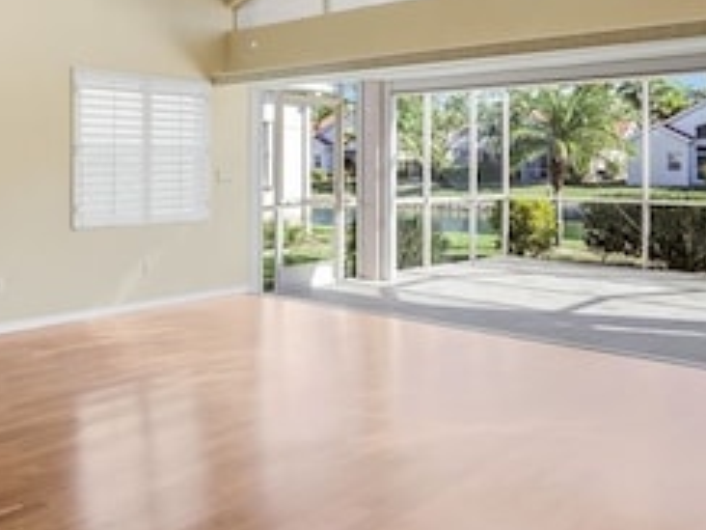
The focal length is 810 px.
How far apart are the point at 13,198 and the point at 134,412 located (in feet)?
8.67

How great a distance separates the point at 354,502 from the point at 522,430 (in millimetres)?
1136

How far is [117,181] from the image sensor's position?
6.89m

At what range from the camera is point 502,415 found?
4279mm

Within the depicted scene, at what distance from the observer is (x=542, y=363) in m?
5.29

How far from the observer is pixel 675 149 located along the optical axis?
9404 millimetres

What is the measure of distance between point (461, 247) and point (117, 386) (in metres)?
6.02

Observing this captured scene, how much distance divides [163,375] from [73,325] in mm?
1788

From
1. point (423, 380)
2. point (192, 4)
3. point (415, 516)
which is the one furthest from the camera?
point (192, 4)

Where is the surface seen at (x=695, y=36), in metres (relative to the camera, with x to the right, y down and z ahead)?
(1.99, -1.33, 4.54)

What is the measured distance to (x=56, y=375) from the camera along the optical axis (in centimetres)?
512

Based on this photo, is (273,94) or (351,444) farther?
(273,94)

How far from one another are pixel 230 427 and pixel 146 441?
0.41 m

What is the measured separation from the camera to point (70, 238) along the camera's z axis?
662cm

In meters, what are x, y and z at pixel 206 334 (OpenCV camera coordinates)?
(-1.09, 0.49, 6.22)

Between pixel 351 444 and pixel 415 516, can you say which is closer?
pixel 415 516

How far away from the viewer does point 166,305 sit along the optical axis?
289 inches

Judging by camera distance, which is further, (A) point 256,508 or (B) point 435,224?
(B) point 435,224

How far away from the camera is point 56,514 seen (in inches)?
126

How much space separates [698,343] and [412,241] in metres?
4.11

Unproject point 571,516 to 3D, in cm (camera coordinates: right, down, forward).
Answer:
(81, 91, 314)

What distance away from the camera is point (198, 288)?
7633 millimetres

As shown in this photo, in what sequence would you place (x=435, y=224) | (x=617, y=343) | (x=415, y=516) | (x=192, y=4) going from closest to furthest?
(x=415, y=516), (x=617, y=343), (x=192, y=4), (x=435, y=224)
